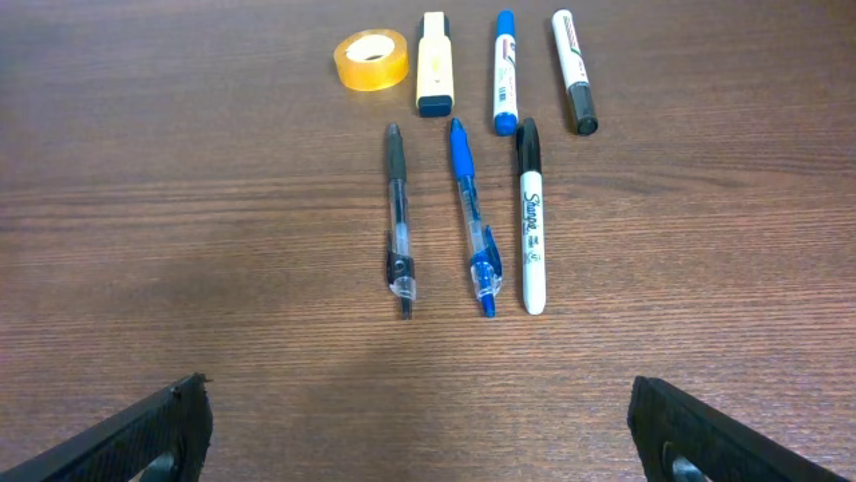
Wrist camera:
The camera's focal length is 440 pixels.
Tapping the grey pen located at column 397, row 220 on its left side as the camera sees it: will that move the grey pen located at column 397, row 220 away from the black Sharpie? no
If the black Sharpie were packed so it is in the same image column as the grey pen located at column 397, row 220, would that mean pushing it right? no
